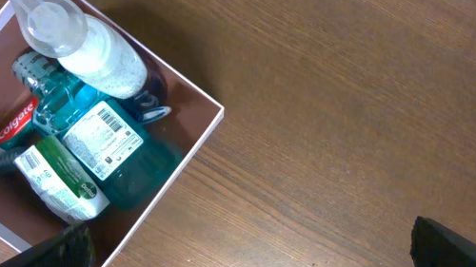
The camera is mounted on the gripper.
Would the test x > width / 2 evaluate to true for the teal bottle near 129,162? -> No
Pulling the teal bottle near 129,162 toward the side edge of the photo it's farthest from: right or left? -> Right
